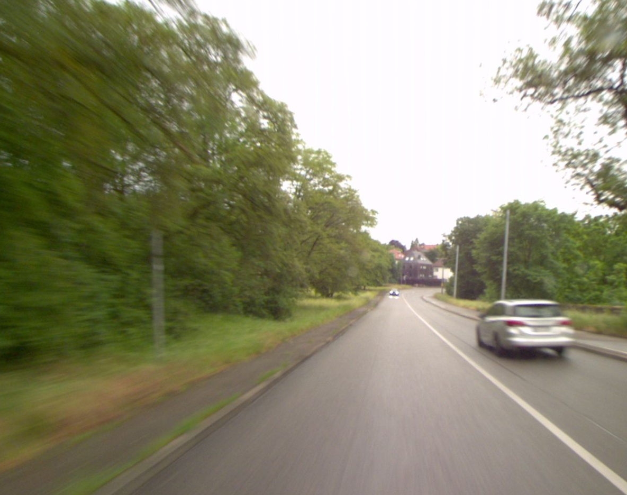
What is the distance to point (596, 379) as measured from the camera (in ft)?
27.8

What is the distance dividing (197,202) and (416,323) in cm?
1648

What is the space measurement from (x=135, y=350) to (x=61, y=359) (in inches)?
73.5

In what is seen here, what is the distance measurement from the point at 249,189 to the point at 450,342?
327 inches

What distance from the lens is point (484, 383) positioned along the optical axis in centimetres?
853

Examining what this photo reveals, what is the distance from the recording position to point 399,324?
82.5 ft

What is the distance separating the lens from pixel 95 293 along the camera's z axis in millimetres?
10725

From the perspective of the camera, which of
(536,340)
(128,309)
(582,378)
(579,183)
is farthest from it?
(579,183)

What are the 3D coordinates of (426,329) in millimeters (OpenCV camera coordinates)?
(5645, 3966, 22602)

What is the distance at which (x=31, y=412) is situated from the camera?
5239 millimetres

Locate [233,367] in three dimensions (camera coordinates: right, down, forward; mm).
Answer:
(-1565, 2545, 10353)

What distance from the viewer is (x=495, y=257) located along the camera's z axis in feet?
129

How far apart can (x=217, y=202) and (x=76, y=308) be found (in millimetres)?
5799

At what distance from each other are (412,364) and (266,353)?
3.91 meters

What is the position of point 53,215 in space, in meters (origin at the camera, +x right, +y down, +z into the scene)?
(-4.86, -0.53, 10.60)

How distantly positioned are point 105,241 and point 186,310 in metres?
2.97

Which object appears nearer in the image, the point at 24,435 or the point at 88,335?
the point at 24,435

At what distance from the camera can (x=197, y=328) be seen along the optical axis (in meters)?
14.9

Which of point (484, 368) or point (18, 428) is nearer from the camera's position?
point (18, 428)

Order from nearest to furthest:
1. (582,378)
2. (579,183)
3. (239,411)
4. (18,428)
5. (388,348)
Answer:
(18,428) < (239,411) < (582,378) < (388,348) < (579,183)

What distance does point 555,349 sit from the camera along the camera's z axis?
30.7 ft

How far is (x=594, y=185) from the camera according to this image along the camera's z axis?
18363 millimetres
